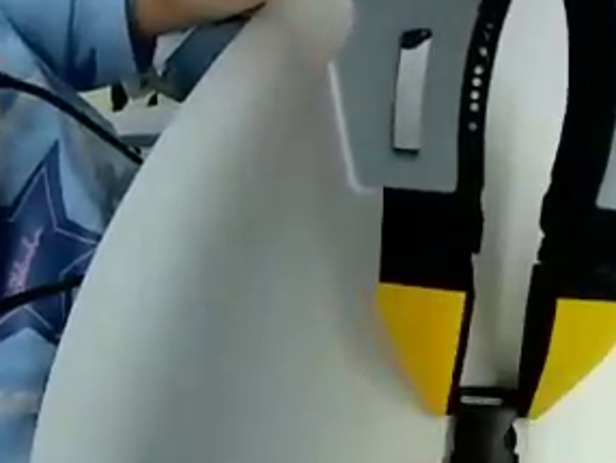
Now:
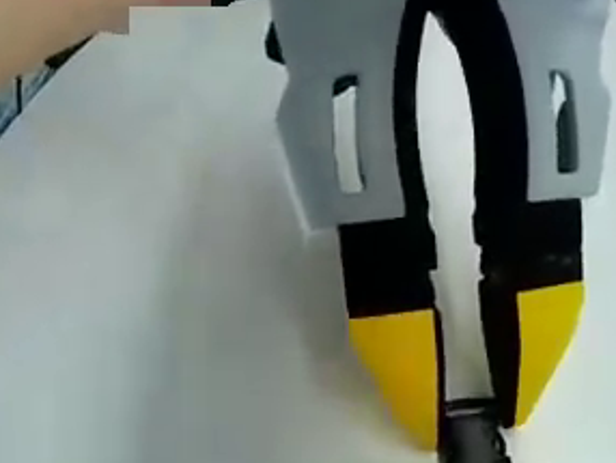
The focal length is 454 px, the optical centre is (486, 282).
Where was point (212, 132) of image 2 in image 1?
hidden
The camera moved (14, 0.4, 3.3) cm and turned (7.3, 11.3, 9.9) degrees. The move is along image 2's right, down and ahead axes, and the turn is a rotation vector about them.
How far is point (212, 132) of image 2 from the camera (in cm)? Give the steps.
In image 1: hidden, so can't triangulate
Estimated depth ~ 19.6 cm
